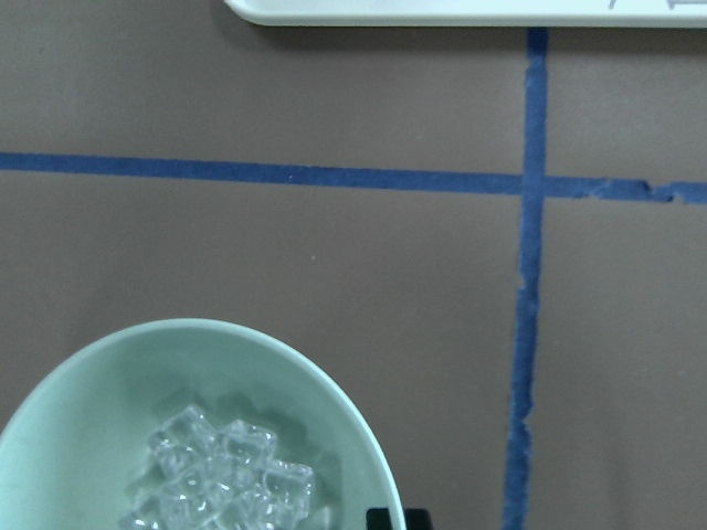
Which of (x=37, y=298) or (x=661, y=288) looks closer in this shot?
(x=661, y=288)

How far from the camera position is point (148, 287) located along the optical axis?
0.815ft

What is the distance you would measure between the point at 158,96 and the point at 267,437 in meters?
0.182

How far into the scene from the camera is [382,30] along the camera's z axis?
0.840 feet

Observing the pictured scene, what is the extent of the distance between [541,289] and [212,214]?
15.8 cm

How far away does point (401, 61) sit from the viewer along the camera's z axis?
252 millimetres

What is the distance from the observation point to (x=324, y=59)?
25.8 centimetres

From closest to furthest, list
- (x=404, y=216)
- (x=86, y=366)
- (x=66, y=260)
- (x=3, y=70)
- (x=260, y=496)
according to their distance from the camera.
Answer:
(x=86, y=366)
(x=260, y=496)
(x=404, y=216)
(x=66, y=260)
(x=3, y=70)

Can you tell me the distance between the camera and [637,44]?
9.33 inches

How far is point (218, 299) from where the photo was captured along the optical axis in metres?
0.242

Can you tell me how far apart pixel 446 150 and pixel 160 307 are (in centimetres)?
15.6

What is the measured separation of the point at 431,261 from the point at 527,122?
79 millimetres

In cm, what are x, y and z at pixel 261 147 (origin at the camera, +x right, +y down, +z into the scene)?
(-4.6, -5.8, 25.4)

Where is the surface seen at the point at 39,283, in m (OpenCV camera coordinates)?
(-0.159, 0.010, 0.257)

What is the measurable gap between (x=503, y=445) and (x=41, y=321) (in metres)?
0.226

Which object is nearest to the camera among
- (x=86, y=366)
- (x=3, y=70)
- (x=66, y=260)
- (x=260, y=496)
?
(x=86, y=366)

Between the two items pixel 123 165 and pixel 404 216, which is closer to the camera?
pixel 404 216

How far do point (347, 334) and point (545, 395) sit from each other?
88mm

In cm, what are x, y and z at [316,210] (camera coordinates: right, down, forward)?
(-1.8, -2.5, 24.4)

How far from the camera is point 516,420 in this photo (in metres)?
0.214

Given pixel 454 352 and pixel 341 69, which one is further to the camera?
pixel 341 69

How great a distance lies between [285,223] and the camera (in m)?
0.245

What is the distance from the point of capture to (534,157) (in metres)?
0.234
